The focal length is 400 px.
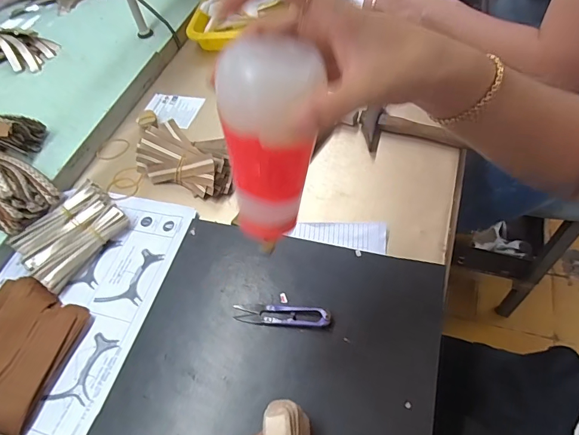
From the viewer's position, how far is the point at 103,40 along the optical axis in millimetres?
770

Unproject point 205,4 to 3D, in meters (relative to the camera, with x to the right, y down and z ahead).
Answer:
(-0.160, -0.404, 0.766)

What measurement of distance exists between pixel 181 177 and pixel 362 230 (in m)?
0.259

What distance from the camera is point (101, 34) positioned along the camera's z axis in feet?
2.560

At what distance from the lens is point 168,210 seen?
548mm

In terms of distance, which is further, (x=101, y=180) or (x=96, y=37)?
(x=96, y=37)

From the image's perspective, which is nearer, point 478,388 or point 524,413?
point 524,413

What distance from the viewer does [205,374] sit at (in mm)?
400

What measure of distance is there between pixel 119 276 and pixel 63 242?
0.280 feet

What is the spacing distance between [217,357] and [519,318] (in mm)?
1022

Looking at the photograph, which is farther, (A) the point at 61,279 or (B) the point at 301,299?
(A) the point at 61,279

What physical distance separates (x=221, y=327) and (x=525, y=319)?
40.41 inches

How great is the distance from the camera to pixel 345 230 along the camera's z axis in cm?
49.5

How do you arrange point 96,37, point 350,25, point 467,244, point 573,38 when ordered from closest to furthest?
point 350,25 → point 573,38 → point 96,37 → point 467,244

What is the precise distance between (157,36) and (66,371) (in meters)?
0.594

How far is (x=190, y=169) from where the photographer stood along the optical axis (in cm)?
55.5

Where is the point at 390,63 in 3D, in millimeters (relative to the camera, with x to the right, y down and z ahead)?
(58, -89, 233)

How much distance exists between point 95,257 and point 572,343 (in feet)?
3.860

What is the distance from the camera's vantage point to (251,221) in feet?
0.946

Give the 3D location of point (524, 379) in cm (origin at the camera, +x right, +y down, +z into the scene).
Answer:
(25.7, 17.6, 44.1)

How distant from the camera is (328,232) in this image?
19.70 inches

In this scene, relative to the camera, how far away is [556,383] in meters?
0.406

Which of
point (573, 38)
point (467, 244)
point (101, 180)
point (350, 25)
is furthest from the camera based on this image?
point (467, 244)
